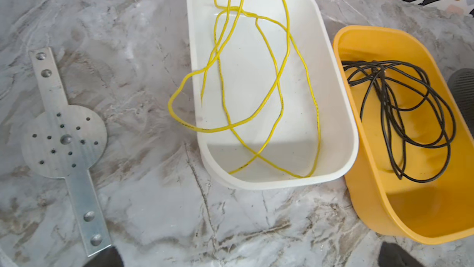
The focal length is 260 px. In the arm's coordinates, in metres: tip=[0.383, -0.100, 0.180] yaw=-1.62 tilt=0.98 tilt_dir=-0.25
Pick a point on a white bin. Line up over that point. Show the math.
White bin: at (286, 182)
Where the gripper would land: (195, 265)
Gap right in the picture ≈ 0.064 m
Gap up in the picture ≈ 0.058 m
Picture right, in the arm's axes = (cos(yaw), sin(yaw)) = (cos(-1.62), sin(-1.62)) = (-0.049, -0.999)
Picture up, in the arm's axes = (-sin(yaw), cos(yaw)) = (0.999, -0.049)
Move = gap right × picture right + gap up × picture up = 0.064 × (-0.049, -0.999) + 0.058 × (0.999, -0.049) = (0.055, -0.067) m
Goal = tip + move = (0.383, -0.100) + (0.055, -0.067) = (0.438, -0.167) m
Distance to move = √(0.055² + (-0.067)²) = 0.087 m
Lined up to begin with (within 0.02 m)? 0.087 ≥ 0.02, so no
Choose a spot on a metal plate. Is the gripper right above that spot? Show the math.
Metal plate: at (65, 140)
Where the gripper would land: (195, 265)
Gap right in the picture ≈ -0.130 m
Gap up in the picture ≈ 0.098 m
Picture right, in the arm's axes = (cos(yaw), sin(yaw)) = (cos(-1.62), sin(-1.62)) = (-0.049, -0.999)
Picture up, in the arm's axes = (-sin(yaw), cos(yaw)) = (0.999, -0.049)
Move = gap right × picture right + gap up × picture up = -0.130 × (-0.049, -0.999) + 0.098 × (0.999, -0.049) = (0.104, 0.125) m
Goal = tip + move = (0.383, -0.100) + (0.104, 0.125) = (0.487, 0.025) m
Distance to move = √(0.104² + 0.125²) = 0.163 m
Lined up (within 0.02 m)? 0.163 ≥ 0.02, so no
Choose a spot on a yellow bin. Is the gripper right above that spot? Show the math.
Yellow bin: at (427, 223)
Where the gripper would land: (195, 265)
Gap right in the picture ≈ 0.267 m
Gap up in the picture ≈ 0.038 m
Picture right, in the arm's axes = (cos(yaw), sin(yaw)) = (cos(-1.62), sin(-1.62)) = (-0.049, -0.999)
Picture up, in the arm's axes = (-sin(yaw), cos(yaw)) = (0.999, -0.049)
Move = gap right × picture right + gap up × picture up = 0.267 × (-0.049, -0.999) + 0.038 × (0.999, -0.049) = (0.025, -0.269) m
Goal = tip + move = (0.383, -0.100) + (0.025, -0.269) = (0.408, -0.369) m
Distance to move = √(0.025² + (-0.269)²) = 0.270 m
Lined up (within 0.02 m)? 0.270 ≥ 0.02, so no
